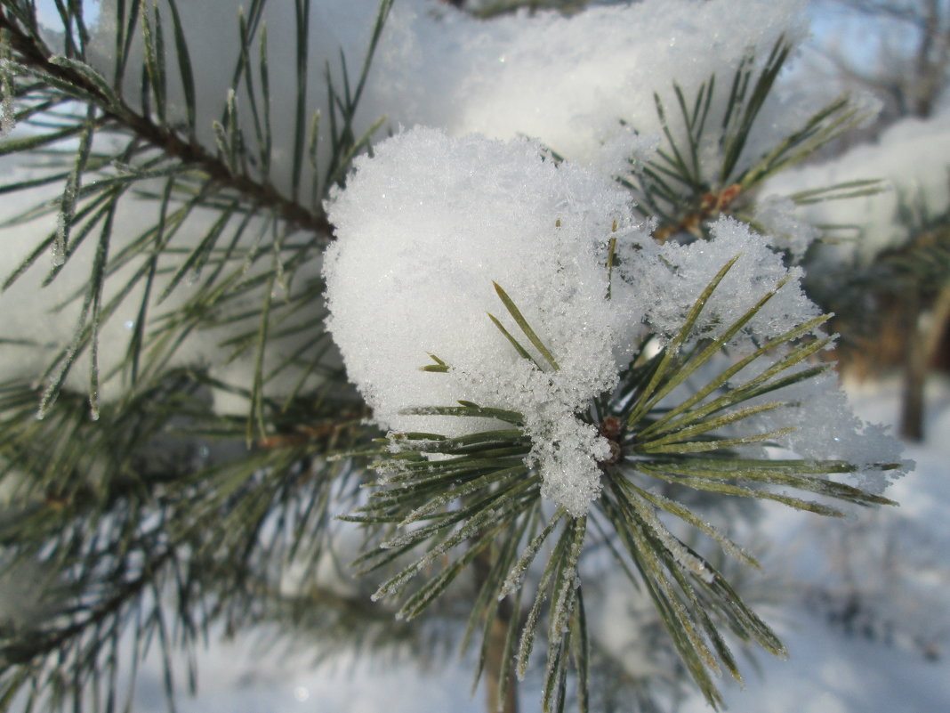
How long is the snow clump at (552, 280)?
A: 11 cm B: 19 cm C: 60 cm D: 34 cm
A: 11 cm
